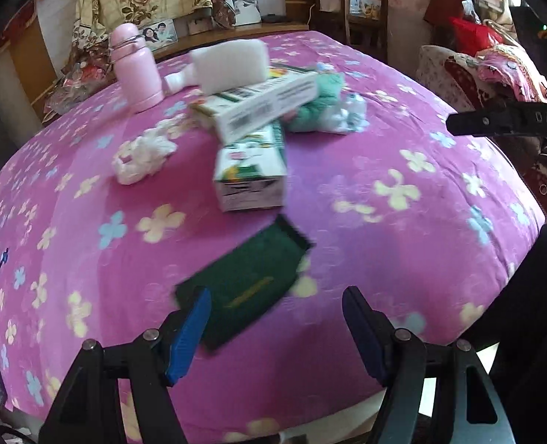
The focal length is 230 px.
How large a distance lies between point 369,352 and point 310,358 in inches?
2.18

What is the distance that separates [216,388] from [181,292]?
0.220 ft

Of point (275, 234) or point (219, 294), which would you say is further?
point (275, 234)

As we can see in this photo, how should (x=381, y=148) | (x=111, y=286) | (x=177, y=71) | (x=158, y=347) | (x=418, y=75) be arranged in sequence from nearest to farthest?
(x=158, y=347) < (x=111, y=286) < (x=381, y=148) < (x=177, y=71) < (x=418, y=75)

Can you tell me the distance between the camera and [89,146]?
278mm

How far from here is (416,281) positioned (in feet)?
0.44

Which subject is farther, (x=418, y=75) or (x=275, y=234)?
(x=418, y=75)

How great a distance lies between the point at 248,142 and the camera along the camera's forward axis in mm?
163

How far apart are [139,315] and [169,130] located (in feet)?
0.75

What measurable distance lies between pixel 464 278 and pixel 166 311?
227mm

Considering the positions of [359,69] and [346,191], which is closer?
[346,191]

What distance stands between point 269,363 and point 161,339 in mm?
72

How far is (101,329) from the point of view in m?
0.12

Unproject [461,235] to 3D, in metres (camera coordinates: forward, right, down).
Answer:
(0.151, 0.167, 0.010)

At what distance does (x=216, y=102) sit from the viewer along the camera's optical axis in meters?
0.15

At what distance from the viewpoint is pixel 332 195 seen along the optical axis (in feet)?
0.59

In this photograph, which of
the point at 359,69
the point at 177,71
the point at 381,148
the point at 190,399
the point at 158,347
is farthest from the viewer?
the point at 177,71

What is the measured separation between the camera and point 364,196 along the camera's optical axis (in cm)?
17.8

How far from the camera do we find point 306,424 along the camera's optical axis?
91 millimetres

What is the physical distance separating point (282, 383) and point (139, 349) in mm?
86

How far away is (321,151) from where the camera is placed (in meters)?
0.21

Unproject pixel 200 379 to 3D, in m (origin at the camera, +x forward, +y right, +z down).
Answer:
(0.109, -0.045, 0.095)

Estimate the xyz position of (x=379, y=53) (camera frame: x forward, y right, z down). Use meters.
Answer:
(1.130, 0.732, -1.189)
